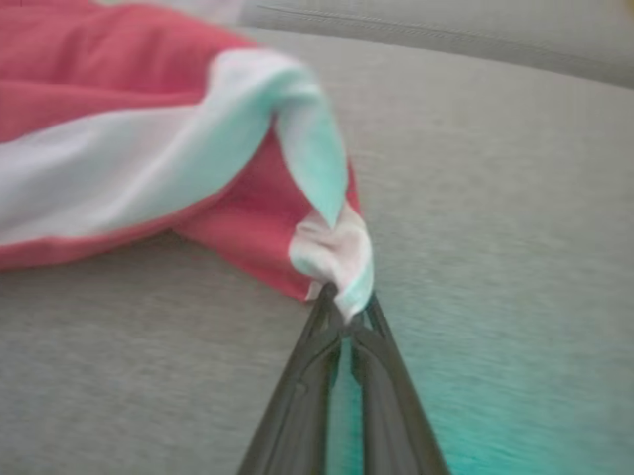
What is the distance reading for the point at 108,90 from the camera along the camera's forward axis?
0.103 m

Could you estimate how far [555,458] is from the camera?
8.0cm

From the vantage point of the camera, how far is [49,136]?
0.101 metres

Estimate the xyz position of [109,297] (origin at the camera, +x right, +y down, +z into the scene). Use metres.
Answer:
(-0.070, 0.021, 0.113)

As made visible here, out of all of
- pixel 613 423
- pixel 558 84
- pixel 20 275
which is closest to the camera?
pixel 613 423

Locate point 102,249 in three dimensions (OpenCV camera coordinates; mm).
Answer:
(-66, 4, 105)

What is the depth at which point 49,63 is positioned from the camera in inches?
4.40

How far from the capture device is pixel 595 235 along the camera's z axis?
0.127 metres

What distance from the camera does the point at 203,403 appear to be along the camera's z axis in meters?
0.092

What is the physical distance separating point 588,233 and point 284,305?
12.9 cm

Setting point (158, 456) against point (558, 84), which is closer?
point (158, 456)

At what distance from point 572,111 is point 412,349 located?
195 mm

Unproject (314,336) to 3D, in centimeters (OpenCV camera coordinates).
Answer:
(-0.1, 2.4, 7.8)

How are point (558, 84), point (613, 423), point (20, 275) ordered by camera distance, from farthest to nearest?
point (558, 84)
point (20, 275)
point (613, 423)

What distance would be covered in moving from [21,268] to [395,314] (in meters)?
0.134

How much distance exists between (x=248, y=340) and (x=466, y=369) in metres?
0.069

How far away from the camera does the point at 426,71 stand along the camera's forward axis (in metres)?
0.219

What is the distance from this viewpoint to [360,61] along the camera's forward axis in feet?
0.740

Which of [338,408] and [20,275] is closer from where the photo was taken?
[338,408]

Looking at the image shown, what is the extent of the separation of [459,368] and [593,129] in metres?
0.178

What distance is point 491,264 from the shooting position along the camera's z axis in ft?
0.387

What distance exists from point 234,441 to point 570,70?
48.3 centimetres

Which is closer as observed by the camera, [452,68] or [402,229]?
[402,229]
